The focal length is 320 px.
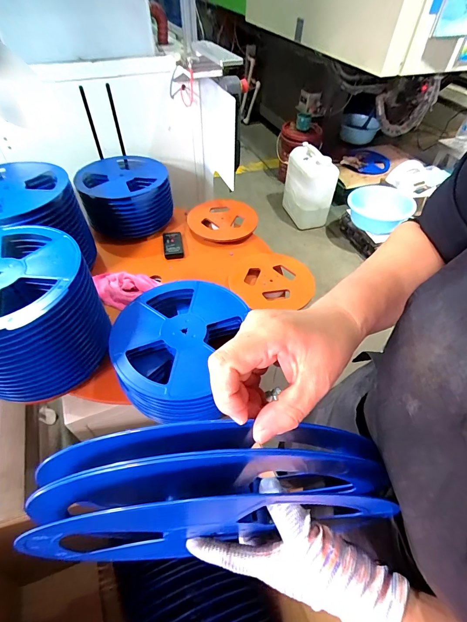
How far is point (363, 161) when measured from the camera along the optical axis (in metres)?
2.029

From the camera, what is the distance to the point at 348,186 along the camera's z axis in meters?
1.965

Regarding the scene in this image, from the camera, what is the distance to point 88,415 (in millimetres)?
838

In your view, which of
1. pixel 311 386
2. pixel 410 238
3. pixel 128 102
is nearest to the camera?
pixel 311 386

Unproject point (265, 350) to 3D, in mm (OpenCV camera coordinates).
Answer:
(20, 25, 198)

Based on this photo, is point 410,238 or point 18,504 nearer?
point 410,238

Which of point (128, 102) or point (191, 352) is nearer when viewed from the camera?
point (191, 352)

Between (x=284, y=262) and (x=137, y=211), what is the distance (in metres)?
0.529

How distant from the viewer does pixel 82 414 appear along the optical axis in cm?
83.5

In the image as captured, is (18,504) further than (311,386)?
Yes

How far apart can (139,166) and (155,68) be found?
12.39 inches

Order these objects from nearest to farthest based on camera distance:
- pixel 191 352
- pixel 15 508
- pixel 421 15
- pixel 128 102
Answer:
pixel 191 352 → pixel 15 508 → pixel 128 102 → pixel 421 15

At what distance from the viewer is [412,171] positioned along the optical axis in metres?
1.824

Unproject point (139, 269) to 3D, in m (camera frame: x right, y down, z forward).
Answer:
(-0.313, -0.139, 1.052)

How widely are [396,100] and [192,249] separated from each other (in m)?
1.717

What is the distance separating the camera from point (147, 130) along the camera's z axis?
1.284m

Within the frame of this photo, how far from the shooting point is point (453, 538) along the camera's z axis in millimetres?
168

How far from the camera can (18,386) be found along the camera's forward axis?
0.669 meters

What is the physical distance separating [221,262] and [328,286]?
0.738 meters

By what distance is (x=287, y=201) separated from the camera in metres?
1.969

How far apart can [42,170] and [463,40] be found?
183.5cm

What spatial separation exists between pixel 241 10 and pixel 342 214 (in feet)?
5.144

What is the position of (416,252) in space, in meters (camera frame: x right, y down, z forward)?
(0.175, -0.056, 0.303)
